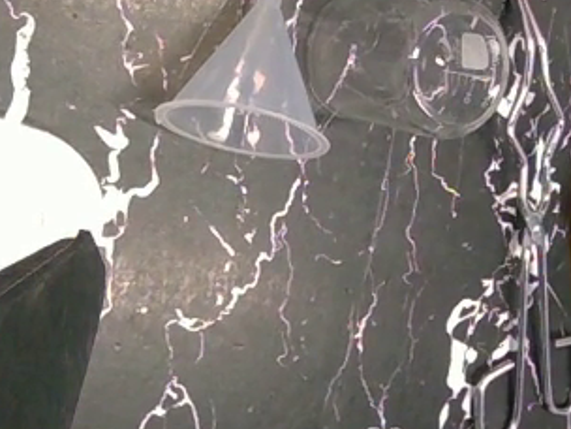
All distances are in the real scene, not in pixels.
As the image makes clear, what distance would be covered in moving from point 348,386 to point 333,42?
0.528 feet

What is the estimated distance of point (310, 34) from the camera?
1.097 ft

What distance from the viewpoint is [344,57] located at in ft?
1.053

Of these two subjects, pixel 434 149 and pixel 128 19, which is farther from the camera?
pixel 434 149

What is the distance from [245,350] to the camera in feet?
1.165

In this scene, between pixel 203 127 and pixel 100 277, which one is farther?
pixel 203 127

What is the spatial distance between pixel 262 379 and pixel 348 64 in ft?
0.466

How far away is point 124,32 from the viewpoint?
30.2 cm

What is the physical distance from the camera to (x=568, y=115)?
40.7cm

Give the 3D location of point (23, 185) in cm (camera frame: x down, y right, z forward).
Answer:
(-1.1, -9.1, 29.1)

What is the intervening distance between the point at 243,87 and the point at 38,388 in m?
0.191

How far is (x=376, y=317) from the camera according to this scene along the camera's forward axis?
382 mm

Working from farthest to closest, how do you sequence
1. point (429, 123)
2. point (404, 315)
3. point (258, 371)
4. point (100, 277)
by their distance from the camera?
point (404, 315), point (258, 371), point (429, 123), point (100, 277)

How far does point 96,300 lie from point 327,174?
0.207 meters

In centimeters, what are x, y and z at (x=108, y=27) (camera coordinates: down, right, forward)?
(-6.9, -6.4, 30.0)

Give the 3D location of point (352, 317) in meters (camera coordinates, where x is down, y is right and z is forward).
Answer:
(0.047, 0.031, 0.376)

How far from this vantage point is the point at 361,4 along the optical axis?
319 mm

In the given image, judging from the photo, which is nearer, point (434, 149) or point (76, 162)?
point (76, 162)

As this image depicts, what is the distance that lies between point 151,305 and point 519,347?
20.4 centimetres

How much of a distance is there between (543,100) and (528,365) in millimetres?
143

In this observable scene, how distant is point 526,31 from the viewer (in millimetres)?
380

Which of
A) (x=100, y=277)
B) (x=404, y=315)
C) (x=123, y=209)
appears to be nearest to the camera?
(x=100, y=277)

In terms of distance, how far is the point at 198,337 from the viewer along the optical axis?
0.344 m
